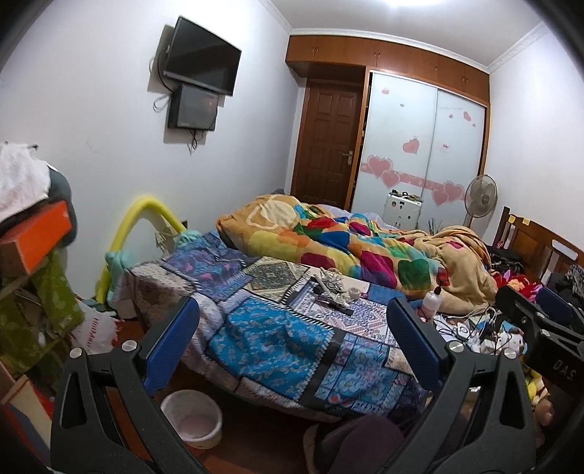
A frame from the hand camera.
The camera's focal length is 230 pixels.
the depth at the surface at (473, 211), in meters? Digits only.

1.603

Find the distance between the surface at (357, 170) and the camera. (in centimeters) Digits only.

238.0

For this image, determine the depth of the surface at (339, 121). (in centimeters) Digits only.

279.7

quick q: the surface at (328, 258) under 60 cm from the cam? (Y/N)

N.

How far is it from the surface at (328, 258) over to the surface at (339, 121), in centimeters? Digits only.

261.6

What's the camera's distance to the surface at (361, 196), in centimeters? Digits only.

244.0

